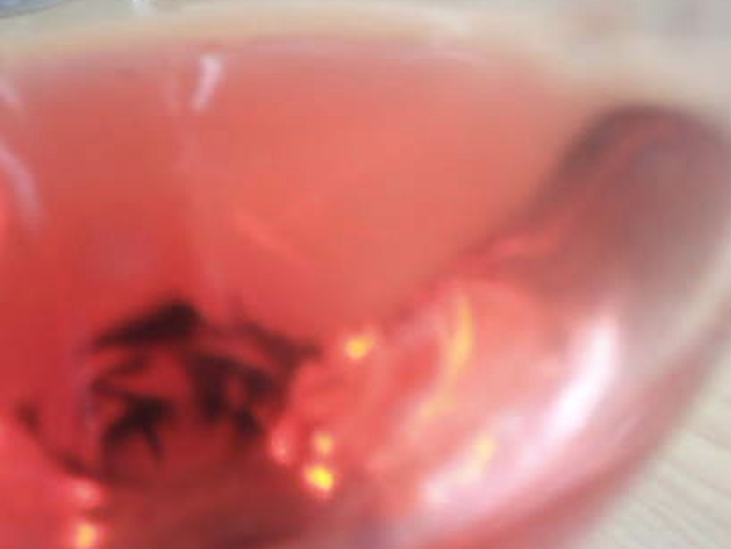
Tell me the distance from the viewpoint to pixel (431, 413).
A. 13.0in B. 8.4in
B. 8.4in
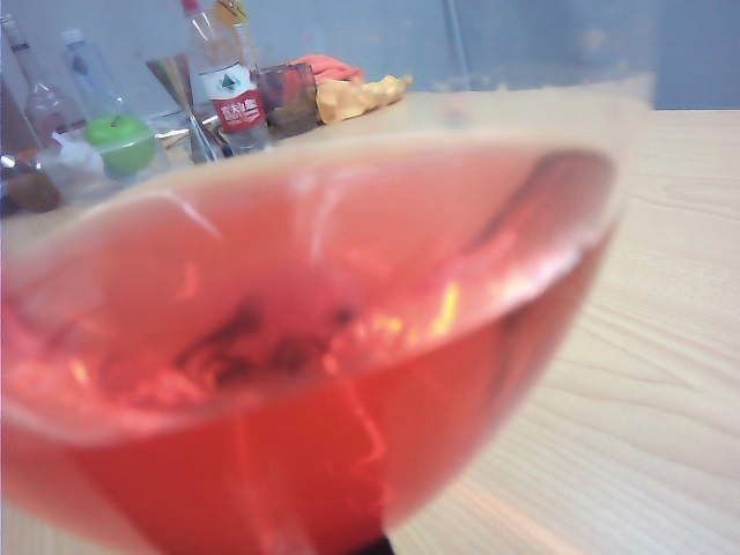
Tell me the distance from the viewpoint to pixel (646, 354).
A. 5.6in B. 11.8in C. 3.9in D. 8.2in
D. 8.2in
